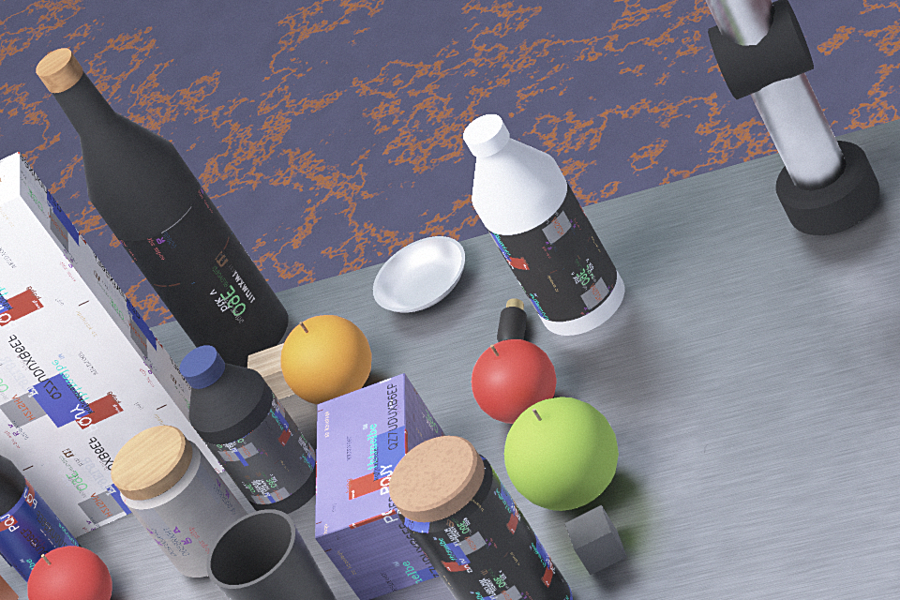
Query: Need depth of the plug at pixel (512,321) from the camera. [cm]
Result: 194
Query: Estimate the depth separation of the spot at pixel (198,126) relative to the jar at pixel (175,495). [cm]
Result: 217
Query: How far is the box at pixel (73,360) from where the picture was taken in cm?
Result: 191
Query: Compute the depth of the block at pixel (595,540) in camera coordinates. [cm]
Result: 173
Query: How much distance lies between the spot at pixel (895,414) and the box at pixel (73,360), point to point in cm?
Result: 60
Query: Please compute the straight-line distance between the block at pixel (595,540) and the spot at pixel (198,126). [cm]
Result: 239
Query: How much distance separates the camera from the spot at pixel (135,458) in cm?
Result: 188
